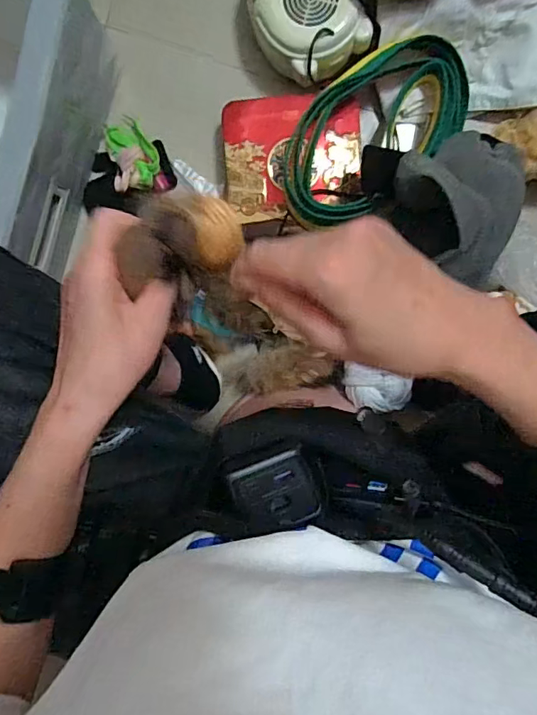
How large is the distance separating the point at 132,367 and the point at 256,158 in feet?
1.381

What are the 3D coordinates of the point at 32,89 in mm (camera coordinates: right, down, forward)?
(-232, -264, 488)

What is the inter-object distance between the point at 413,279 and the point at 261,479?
0.485ft

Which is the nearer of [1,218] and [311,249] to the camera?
[311,249]

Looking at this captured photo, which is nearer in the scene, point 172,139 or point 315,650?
point 315,650

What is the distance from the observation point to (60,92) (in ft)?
1.676

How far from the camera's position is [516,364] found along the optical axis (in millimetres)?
239

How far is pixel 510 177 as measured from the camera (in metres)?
0.604

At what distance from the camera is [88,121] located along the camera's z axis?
0.610m

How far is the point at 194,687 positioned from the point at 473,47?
2.409 feet

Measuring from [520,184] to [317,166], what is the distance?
0.818 ft

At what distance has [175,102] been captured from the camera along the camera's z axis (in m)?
0.809

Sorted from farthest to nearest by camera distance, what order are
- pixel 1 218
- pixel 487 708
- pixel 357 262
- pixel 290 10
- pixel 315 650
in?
1. pixel 290 10
2. pixel 1 218
3. pixel 357 262
4. pixel 315 650
5. pixel 487 708

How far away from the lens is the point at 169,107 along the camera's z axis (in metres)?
0.808

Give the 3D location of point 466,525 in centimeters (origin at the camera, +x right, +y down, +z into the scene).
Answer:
(12.7, 10.8, 31.8)

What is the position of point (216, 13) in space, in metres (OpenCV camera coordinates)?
(-0.079, -0.521, 0.752)

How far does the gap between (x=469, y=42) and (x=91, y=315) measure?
0.612 m

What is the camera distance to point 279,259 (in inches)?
9.07

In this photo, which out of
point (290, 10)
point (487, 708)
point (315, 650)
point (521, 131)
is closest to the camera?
point (487, 708)

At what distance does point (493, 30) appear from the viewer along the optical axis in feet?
1.980

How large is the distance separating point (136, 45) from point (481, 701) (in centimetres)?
84.4

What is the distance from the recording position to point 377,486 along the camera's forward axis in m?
0.328

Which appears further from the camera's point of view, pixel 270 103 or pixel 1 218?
pixel 270 103
